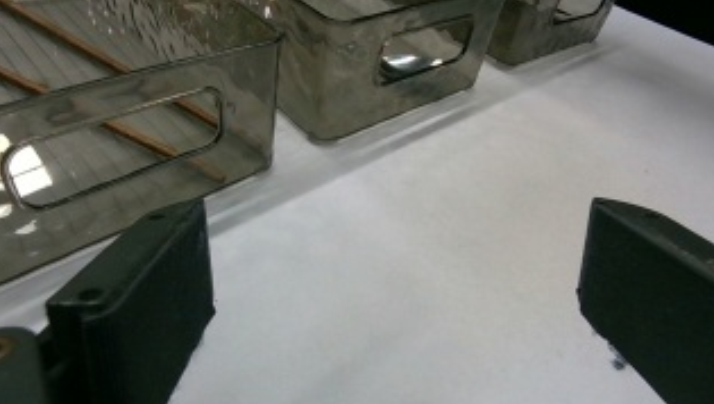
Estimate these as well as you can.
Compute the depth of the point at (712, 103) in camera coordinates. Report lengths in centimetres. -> The point at (712, 103) sits about 40.8 cm away.
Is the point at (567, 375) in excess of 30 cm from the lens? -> No
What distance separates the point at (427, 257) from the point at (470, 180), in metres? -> That's roughly 0.070 m.
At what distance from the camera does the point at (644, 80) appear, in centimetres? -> Estimated at 41.9 cm.
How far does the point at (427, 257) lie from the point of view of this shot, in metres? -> The camera is 0.236 m from the point at (427, 257).
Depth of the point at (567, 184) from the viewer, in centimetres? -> I'd say 29.5 cm.
